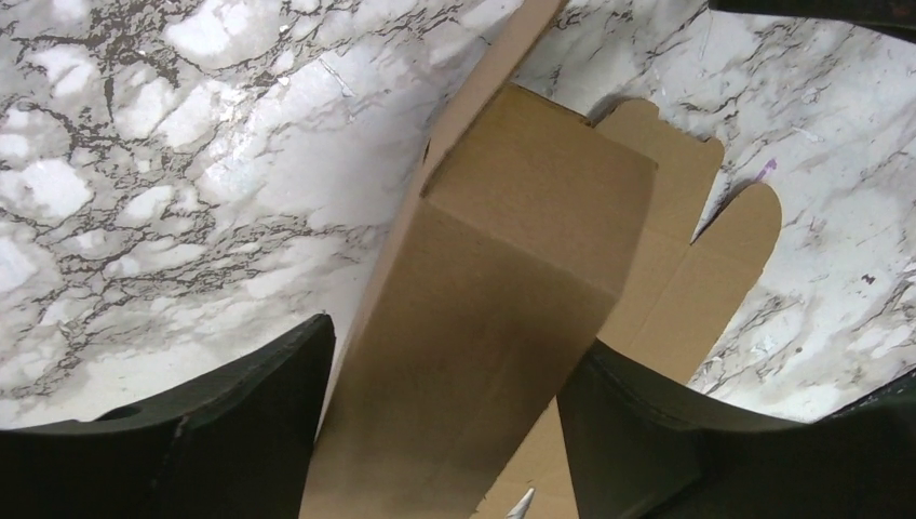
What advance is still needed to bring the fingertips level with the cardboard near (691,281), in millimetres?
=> 65 millimetres
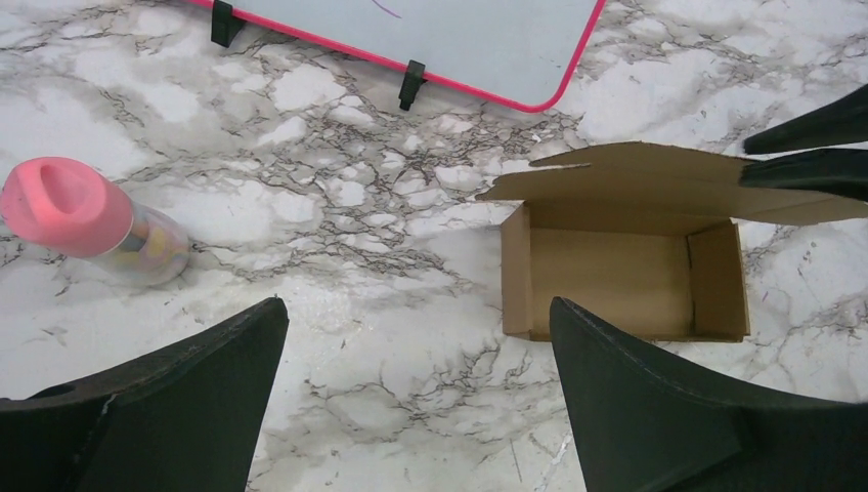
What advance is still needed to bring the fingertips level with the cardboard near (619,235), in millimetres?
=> 177 millimetres
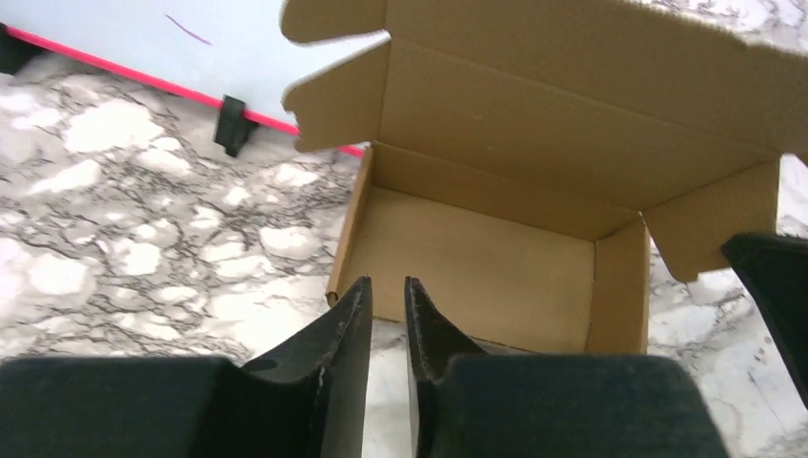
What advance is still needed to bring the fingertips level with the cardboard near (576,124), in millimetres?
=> 73 millimetres
